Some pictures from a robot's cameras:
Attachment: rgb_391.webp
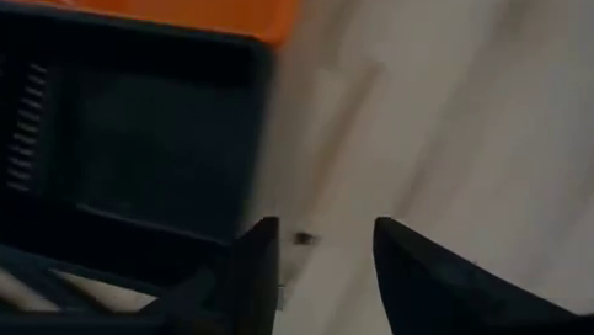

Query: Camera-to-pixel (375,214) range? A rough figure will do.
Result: 37cm.
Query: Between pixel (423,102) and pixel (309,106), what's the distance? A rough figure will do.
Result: 11cm.
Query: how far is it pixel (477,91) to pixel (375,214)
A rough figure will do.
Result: 14cm.
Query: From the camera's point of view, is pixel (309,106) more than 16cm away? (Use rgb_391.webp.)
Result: Yes.
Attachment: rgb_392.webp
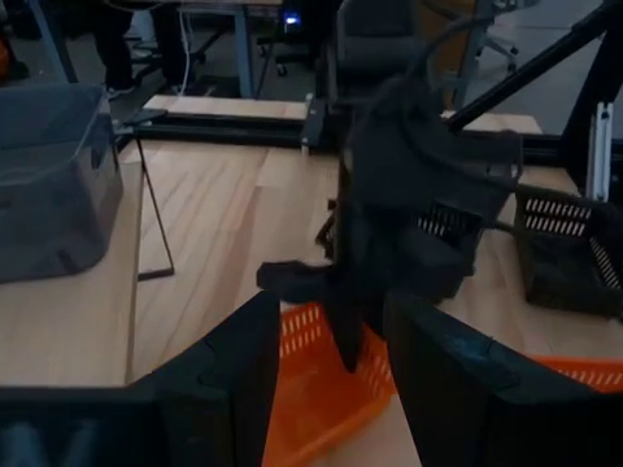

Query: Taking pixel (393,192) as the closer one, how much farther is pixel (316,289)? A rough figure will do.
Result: 5cm.
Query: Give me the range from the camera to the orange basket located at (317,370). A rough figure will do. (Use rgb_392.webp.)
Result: 39cm.
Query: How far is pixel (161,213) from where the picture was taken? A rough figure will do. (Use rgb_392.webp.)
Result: 58cm.
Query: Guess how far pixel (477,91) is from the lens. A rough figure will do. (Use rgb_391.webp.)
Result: 36cm.
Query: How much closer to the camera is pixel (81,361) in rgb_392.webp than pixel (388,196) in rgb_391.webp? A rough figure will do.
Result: 13cm.
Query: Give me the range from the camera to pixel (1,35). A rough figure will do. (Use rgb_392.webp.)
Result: 309cm.
